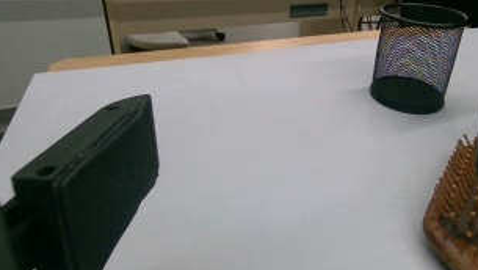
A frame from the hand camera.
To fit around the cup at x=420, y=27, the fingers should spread 7.6cm.
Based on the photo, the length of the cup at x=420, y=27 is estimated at 12.2cm.
